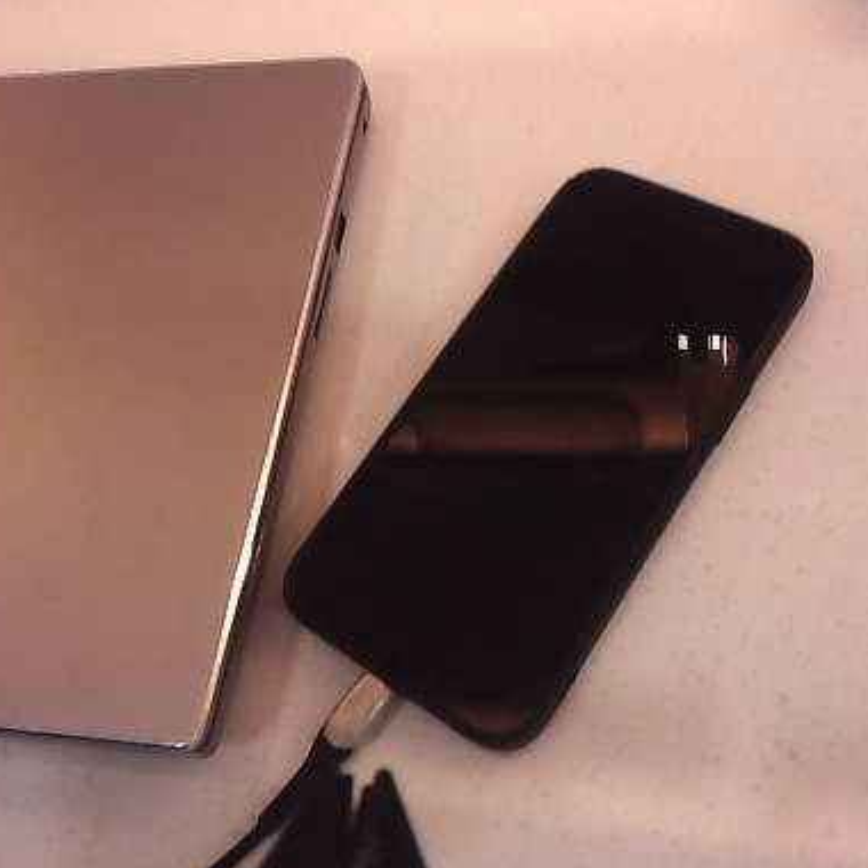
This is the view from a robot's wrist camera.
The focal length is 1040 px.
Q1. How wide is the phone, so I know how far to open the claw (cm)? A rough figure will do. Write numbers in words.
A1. eight centimetres

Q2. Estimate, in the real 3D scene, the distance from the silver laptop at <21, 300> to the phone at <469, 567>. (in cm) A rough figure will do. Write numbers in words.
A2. seventeen centimetres

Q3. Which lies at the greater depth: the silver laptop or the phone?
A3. the silver laptop

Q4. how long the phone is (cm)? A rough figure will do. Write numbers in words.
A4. sixteen centimetres

